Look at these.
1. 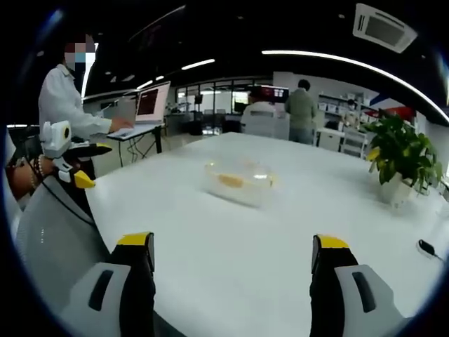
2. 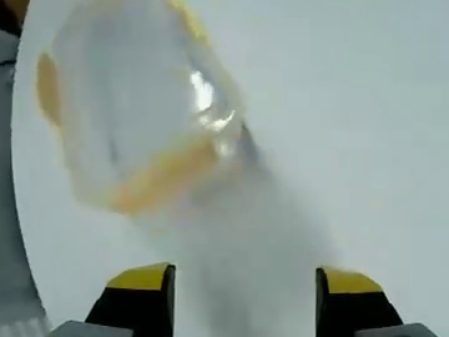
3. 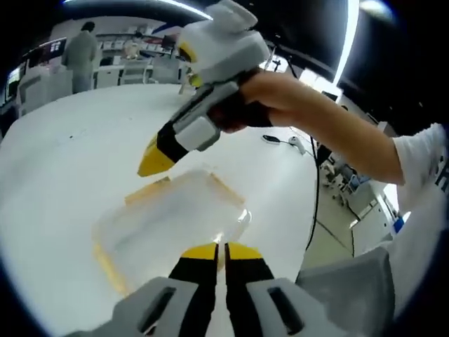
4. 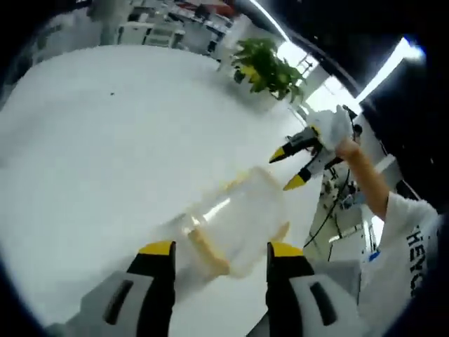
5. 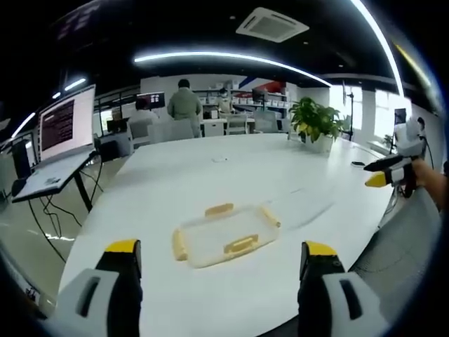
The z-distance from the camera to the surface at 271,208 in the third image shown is 32.2 centimetres.
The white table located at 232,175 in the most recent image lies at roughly 50.3 centimetres from the camera.
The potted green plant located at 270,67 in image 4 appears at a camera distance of 45.9 centimetres.
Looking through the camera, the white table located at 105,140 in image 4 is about 20.0 centimetres away.
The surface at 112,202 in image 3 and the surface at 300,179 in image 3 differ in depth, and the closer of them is the surface at 112,202 in image 3.
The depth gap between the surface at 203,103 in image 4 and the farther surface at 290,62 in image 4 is 299.3 centimetres.
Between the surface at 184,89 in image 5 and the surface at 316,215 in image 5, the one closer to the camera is the surface at 316,215 in image 5.
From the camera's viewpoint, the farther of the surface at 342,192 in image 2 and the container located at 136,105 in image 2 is the container located at 136,105 in image 2.
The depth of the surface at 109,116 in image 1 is 398.5 centimetres.
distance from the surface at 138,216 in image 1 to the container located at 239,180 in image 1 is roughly 26.4 centimetres
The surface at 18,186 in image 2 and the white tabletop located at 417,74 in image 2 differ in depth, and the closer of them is the white tabletop located at 417,74 in image 2.
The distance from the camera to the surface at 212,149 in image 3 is 41.6 centimetres.
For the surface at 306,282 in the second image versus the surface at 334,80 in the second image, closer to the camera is the surface at 306,282 in the second image.
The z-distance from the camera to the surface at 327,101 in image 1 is 434.5 centimetres.
